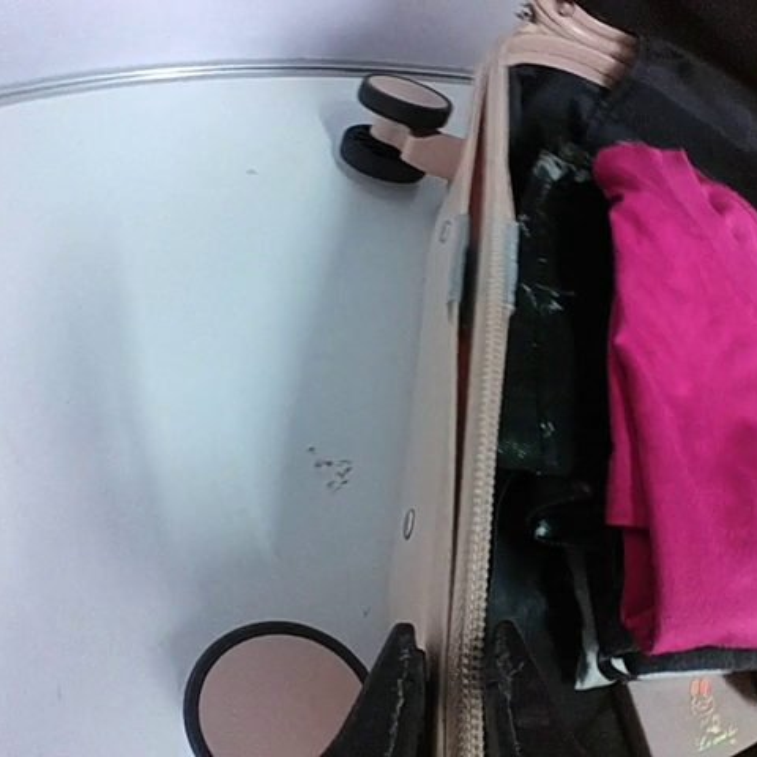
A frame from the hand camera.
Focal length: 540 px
To centre the luggage at x=576, y=67 in the photo, should the camera be panned right or left?
right
After flipping this image so left swaps with right, is the luggage at x=576, y=67 on the left or right?
left
